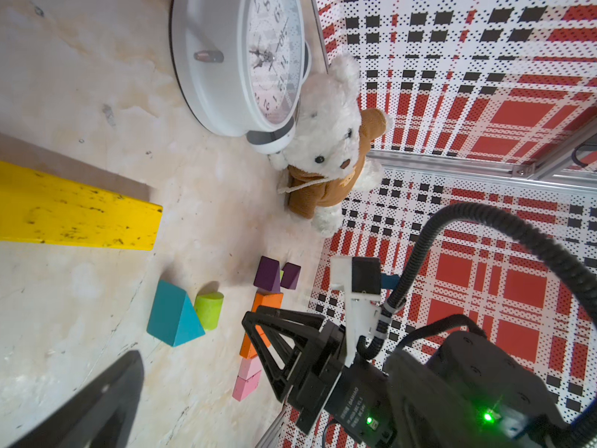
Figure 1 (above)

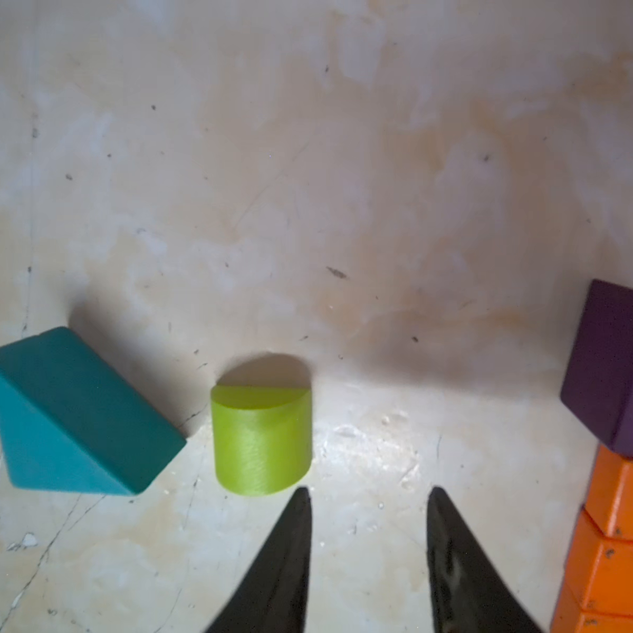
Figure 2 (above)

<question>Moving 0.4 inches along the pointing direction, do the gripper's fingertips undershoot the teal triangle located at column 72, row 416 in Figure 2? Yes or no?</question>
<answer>yes</answer>
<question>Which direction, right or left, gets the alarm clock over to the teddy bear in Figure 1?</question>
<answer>right</answer>
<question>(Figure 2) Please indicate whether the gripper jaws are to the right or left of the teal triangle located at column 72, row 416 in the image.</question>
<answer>right</answer>
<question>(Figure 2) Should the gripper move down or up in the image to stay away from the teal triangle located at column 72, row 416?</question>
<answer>down</answer>
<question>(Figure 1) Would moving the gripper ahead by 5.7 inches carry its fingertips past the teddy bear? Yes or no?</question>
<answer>no</answer>
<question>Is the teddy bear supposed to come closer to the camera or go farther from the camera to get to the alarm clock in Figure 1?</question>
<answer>closer</answer>
